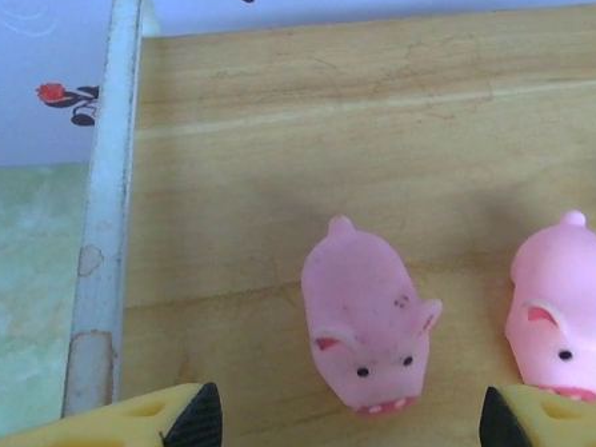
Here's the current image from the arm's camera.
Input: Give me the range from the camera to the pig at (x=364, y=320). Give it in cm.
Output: 12.5 centimetres
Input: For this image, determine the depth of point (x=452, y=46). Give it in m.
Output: 0.219 metres
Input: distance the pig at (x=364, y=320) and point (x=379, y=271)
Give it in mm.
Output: 14 millimetres
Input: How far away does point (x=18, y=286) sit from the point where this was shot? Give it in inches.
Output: 21.4 inches
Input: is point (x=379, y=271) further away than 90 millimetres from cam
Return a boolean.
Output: true
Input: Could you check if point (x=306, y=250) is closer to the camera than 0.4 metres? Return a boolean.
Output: true
